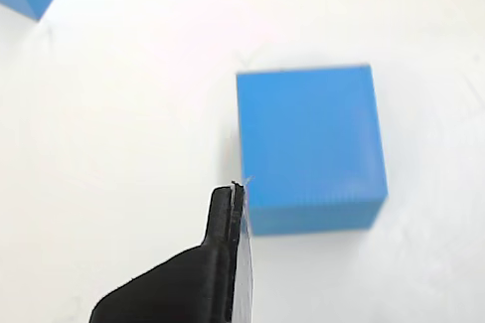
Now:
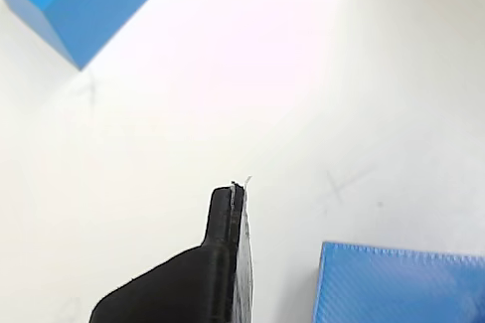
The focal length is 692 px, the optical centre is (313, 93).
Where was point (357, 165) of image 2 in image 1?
[256, 40]
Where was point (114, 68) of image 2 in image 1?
[63, 13]
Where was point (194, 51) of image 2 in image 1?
out of view
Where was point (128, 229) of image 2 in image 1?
[93, 123]
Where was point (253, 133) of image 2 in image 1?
[175, 34]
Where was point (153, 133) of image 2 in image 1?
[100, 51]
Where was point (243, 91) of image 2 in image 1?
[162, 7]
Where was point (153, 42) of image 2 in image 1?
out of view
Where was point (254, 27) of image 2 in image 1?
out of view
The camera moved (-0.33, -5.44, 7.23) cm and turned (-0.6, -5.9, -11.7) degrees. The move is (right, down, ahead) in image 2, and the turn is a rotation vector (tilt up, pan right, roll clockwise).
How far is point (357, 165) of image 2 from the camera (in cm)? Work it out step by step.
Match in image 1: (256, 40)
Lens distortion: small
Corrected for the turn = (256, 40) rotated by (0.6, 5.9, 11.7) degrees = (340, 30)
Parallax in y = 30 - 165 = -135 px
Pixels from centre = 30 - 93 = -63 px
Depth = (focal length * move down - pixels from centre * move ahead) / parallax = (692 * (-5.44) - (-63) * 7.23) / (-135) = (-3764.48 - (-455.49)) / (-135) = -3308.99 / (-135) = 24.5 cm
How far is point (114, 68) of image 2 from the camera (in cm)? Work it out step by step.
Match in image 1: (63, 13)
Lens distortion: too large to triangulate
Estimated depth: about 25.5 cm
